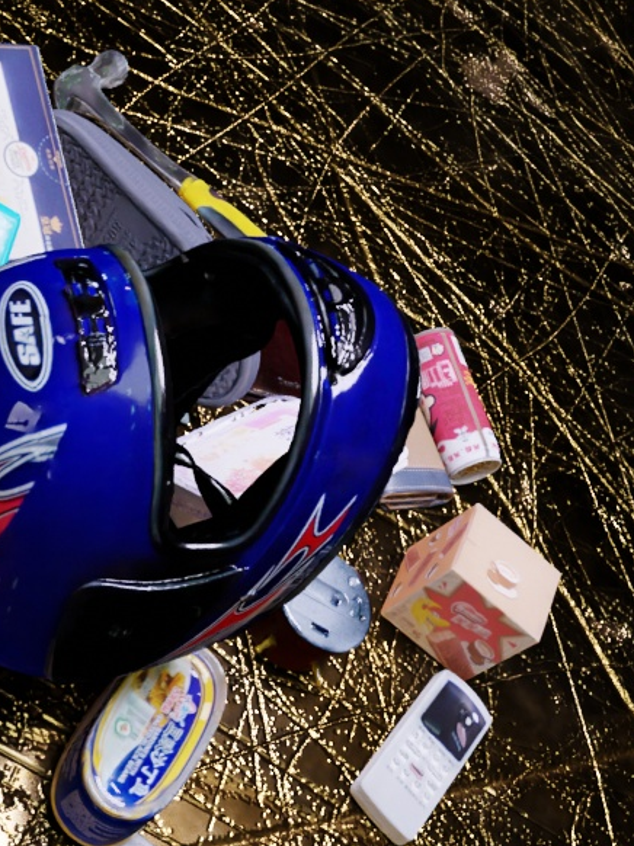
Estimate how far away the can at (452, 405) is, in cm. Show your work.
Edges: (423, 330), (480, 479)
Actual size: about 14.2 cm
Size in the image = sqrt((480 - 423)^2 + (479 - 330)^2) = 160 px
Focal length: about 1330 px
Depth = focal length * actual size / size in the image = 1330 * 14.2 / 160 = 118.0 cm
